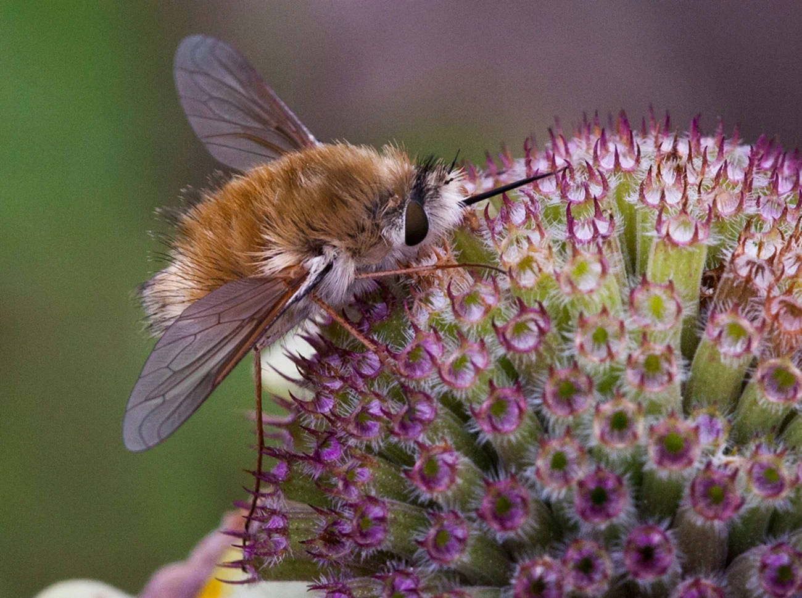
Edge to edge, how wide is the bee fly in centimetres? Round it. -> 1 cm.
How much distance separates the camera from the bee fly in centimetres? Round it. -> 4 cm.
